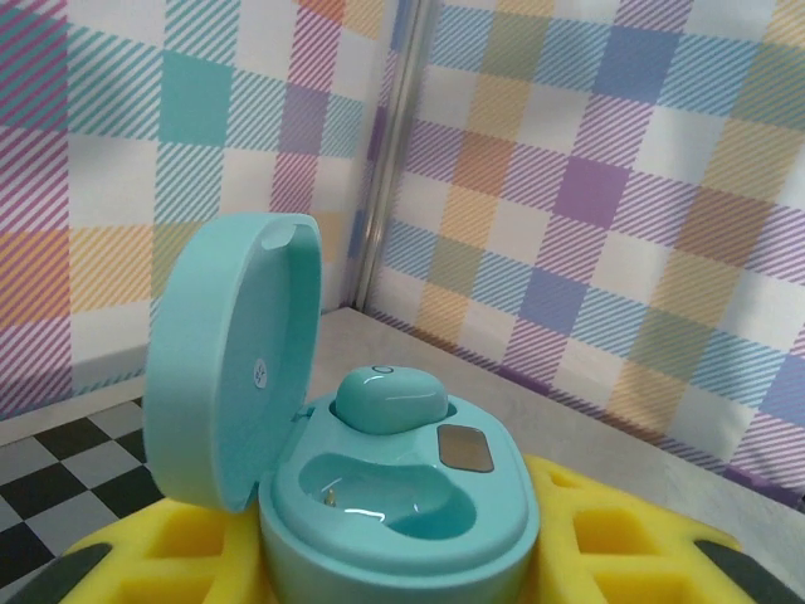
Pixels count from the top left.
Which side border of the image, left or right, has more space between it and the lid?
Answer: right
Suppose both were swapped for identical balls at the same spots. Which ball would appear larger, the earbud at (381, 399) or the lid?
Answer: the lid
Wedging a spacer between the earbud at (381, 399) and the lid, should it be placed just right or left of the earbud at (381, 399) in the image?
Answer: left
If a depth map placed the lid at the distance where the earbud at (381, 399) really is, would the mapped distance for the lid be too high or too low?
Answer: too high
